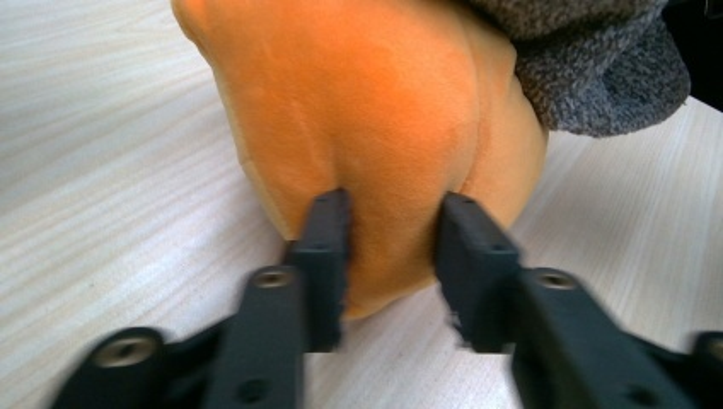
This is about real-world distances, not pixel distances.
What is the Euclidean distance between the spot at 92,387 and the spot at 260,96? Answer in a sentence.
distance from the spot at 92,387 to the spot at 260,96 is roughly 6.8 centimeters

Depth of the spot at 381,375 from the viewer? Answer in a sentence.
The picture puts the spot at 381,375 at a depth of 12.7 centimeters.

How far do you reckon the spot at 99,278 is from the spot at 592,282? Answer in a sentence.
The distance separating the spot at 99,278 and the spot at 592,282 is roughly 20.7 centimeters.

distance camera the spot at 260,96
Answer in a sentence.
The spot at 260,96 has a depth from the camera of 9.3 centimeters.

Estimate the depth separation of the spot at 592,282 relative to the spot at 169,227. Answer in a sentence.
Measured from the camera, the spot at 592,282 sits behind the spot at 169,227 by 3.0 centimeters.

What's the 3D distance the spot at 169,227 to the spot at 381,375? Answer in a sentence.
The distance of the spot at 169,227 from the spot at 381,375 is about 9.8 centimeters.

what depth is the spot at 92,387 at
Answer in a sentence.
The estimated depth of the spot at 92,387 from the camera is 5.1 centimeters.

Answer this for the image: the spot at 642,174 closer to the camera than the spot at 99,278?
No

